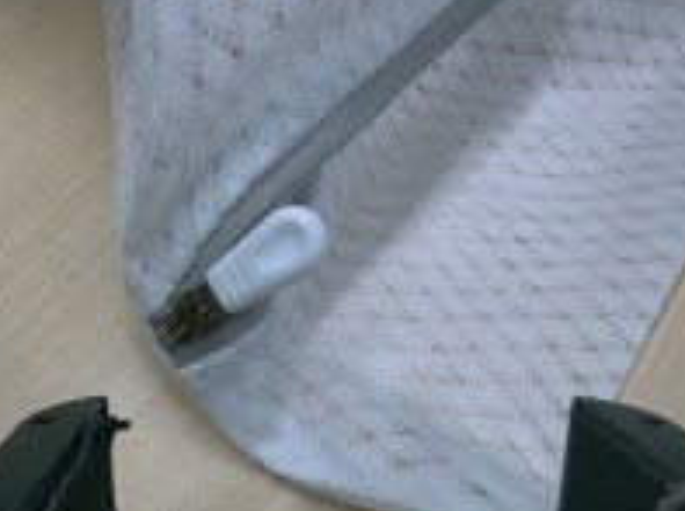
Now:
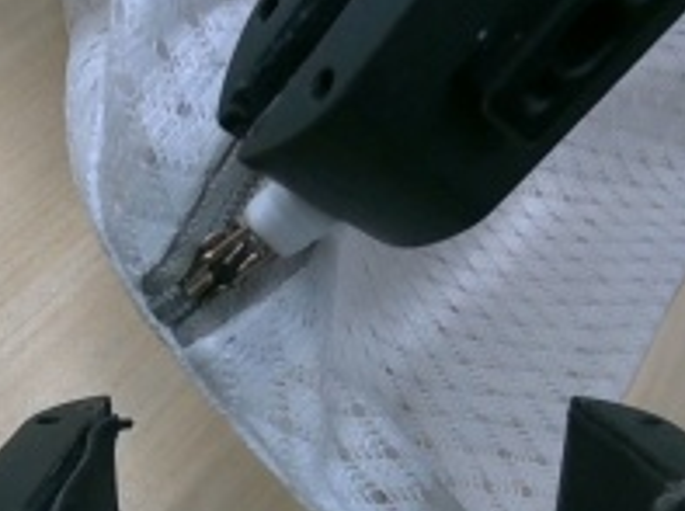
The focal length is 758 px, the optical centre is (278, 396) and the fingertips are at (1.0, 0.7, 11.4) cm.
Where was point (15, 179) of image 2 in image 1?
[60, 111]
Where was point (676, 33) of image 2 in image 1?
out of view
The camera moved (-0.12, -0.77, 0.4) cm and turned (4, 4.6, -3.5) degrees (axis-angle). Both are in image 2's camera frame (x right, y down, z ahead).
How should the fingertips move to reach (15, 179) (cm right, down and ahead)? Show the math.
Same point in image 1: (60, 111)
Lens distortion: small
With the camera's turn undone = (60, 111) rotated by (-4, -4.6, 3.5) degrees = (15, 149)
Shift in y = 149 - 179 = -30 px
Pixels from centre = 149 - 396 = -247 px
Depth = (focal length × move down - pixels from centre × move ahead) / shift = (758 × (-0.77) - (-247) × 0.4) / (-30) = (-583.66 - (-98.8)) / (-30) = -484.86 / (-30) = 16.2 cm
Right of the camera = (x - centre x) × depth / focal length = (15 - 278) × 16.2 / 758 = -5.6 cm
Down from the camera = (y - centre y) × depth / focal length = (179 - 396) × 16.2 / 758 = -4.6 cm
Offset = (right, down, depth) - fingertips = (-5.6, -4.6, 16.2) - (1.0, 0.7, 11.4) = (-6.6, -5.3, 4.8) cm
Between the fingers? no
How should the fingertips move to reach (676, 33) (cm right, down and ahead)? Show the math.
Same point in image 1: out of view, so can't triangulate
Estimated depth ≈ 19.9 cm
Right of the camera ≈ 10.6 cm
Down from the camera ≈ -9.7 cm
Offset = (right, down, depth) - fingertips = (10.6, -9.7, 19.9) - (1.0, 0.7, 11.4) = (9.6, -10.4, 8.5) cm
Between the fingers? no
